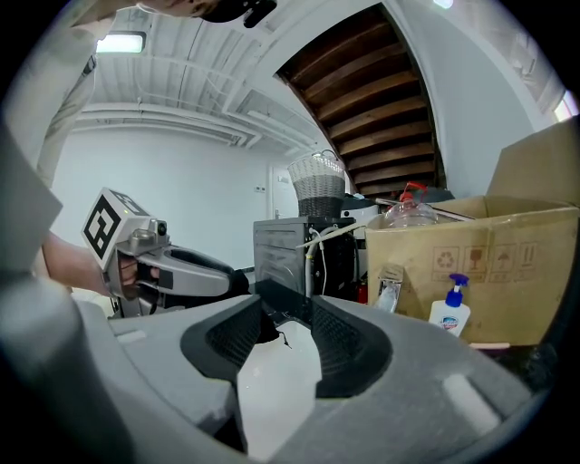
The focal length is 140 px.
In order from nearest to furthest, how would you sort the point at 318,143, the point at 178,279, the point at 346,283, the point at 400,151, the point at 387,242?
the point at 178,279
the point at 387,242
the point at 346,283
the point at 400,151
the point at 318,143

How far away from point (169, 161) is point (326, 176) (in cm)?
213.2

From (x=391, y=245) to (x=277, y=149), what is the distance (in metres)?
3.014

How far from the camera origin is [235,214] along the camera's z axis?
219.0 cm

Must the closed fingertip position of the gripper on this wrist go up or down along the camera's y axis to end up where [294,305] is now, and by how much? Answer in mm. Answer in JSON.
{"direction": "down", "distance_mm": 195}

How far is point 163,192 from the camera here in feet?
4.841

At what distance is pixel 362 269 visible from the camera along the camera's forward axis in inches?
41.94

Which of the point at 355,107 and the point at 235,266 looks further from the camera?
the point at 235,266

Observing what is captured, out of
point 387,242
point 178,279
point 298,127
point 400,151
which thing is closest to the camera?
point 178,279

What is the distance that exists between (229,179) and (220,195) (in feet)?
1.024

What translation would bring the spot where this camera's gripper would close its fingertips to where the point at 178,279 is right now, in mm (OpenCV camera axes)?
(-101, -2, 5)

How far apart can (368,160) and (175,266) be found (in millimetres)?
2184

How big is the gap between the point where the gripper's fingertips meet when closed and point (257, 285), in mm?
500

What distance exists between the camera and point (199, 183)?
180.9cm

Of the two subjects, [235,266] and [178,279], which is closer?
[178,279]

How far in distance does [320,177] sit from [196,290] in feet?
2.854

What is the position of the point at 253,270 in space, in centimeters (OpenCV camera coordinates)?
(-60.5, 76.6, 239.0)

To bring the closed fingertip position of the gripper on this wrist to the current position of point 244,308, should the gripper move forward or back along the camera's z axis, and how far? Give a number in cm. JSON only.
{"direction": "back", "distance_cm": 2.3}

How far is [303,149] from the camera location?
252.4 cm

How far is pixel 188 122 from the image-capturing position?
4.417ft

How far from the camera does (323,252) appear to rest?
63.4cm

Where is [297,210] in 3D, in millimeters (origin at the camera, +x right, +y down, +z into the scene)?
(248, -399, 3088)

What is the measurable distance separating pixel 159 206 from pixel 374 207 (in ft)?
8.533

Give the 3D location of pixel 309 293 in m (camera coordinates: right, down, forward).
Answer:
(0.109, 0.313, 0.620)

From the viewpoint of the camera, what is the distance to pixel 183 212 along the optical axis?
1.669 metres

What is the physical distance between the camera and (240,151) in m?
2.218

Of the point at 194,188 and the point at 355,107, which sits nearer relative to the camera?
the point at 355,107
